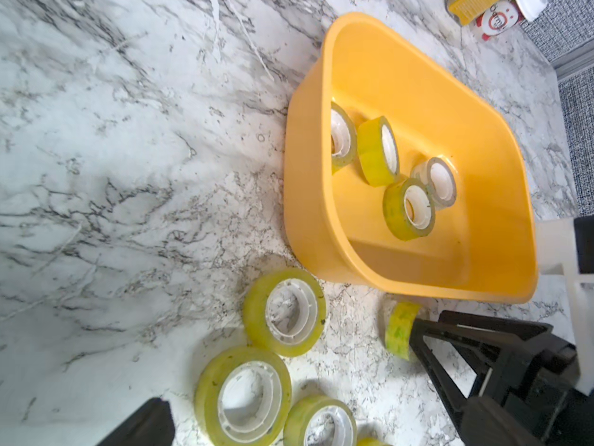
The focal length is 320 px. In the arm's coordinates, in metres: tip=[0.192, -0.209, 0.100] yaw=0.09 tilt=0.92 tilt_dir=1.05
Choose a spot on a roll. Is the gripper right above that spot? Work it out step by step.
Roll: at (244, 381)
Where the gripper would land: (222, 376)
Error right in the picture ~ 0.019 m
Error up in the picture ~ -0.007 m
Picture right, in the arm's axes = (cos(yaw), sin(yaw)) = (cos(0.09), sin(0.09)) = (0.996, 0.090)
Picture up, in the arm's axes = (-sin(yaw), cos(yaw)) = (-0.090, 0.996)
Move = error right * picture right + error up * picture up = 0.019 * (0.996, 0.090) + (-0.007) * (-0.090, 0.996) = (0.020, -0.005) m
Target = tip + move = (0.192, -0.209) + (0.020, -0.005) = (0.212, -0.214) m
Distance to move = sqrt(0.020**2 + (-0.005)**2) = 0.021 m
Lined up (within 0.02 m)? 0.021 >= 0.02, so no
